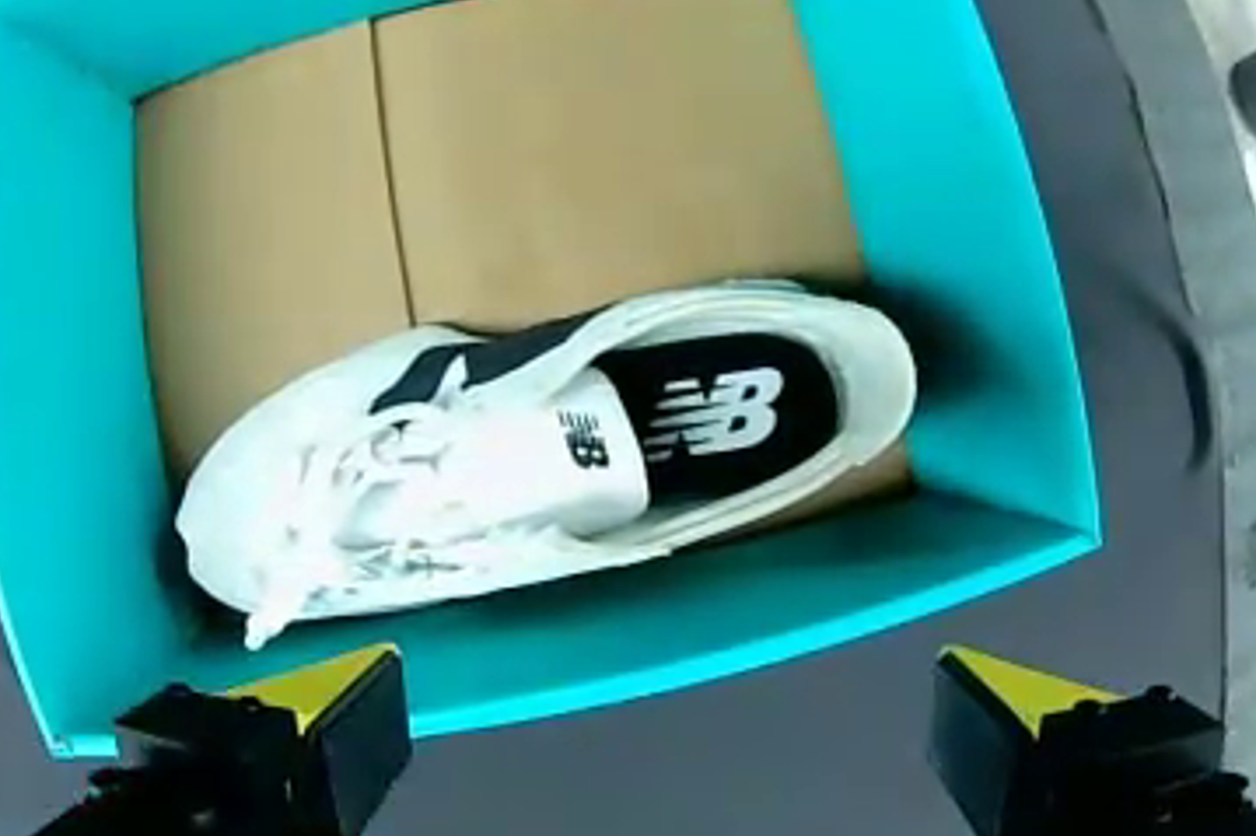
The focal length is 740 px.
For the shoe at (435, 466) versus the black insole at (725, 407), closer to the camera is the shoe.
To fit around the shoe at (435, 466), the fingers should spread 0.082 m.
